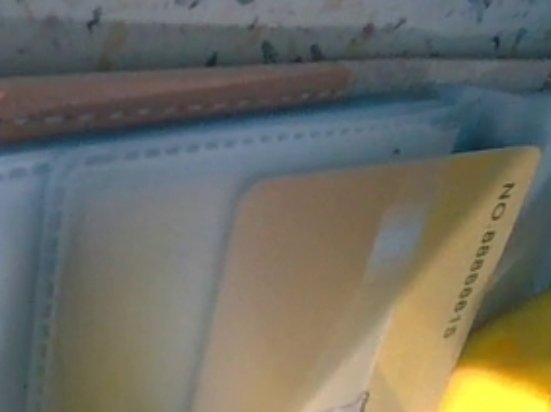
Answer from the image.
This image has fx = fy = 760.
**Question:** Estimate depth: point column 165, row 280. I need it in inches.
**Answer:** 2.8

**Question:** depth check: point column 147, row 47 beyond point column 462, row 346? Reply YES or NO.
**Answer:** NO.

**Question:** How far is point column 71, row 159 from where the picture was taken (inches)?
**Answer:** 2.4

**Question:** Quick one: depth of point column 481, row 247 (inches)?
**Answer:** 4.3

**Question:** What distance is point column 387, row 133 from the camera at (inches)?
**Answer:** 3.4

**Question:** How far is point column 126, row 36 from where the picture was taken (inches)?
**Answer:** 2.7

